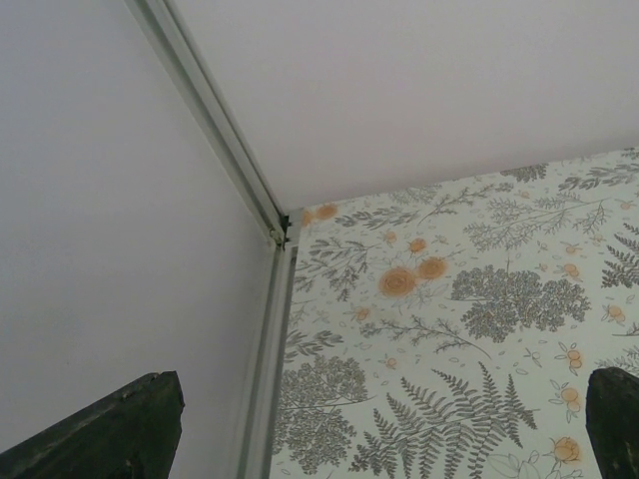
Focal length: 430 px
- How far across, left or right, is the floral cloth at x=490, y=283 from the jaws? Roughly is fine. Spell it out.
- one hundred fifteen millimetres right
- How far is the floral cloth at x=490, y=283 in front of your fingers, counting only the gripper's forward direction? Roughly is fine. Spell it out.
- three hundred twelve millimetres
